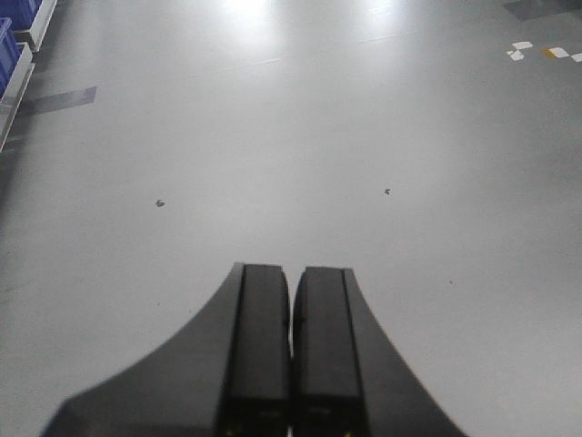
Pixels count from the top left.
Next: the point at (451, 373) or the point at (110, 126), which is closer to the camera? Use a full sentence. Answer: Between the point at (451, 373) and the point at (110, 126), the lens is nearest to the point at (451, 373).
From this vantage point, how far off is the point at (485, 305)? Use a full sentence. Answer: Along the camera's viewing axis, the point at (485, 305) is 1.23 m out.
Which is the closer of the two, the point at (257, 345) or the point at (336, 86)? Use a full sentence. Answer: Of the point at (257, 345) and the point at (336, 86), the camera is closer to the point at (257, 345).
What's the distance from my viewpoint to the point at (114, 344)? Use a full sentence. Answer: In this image, the depth of the point at (114, 344) is roughly 1.07 m.
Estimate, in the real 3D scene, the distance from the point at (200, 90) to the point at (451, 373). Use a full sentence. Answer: Between the point at (200, 90) and the point at (451, 373), the distance is 1.37 m.
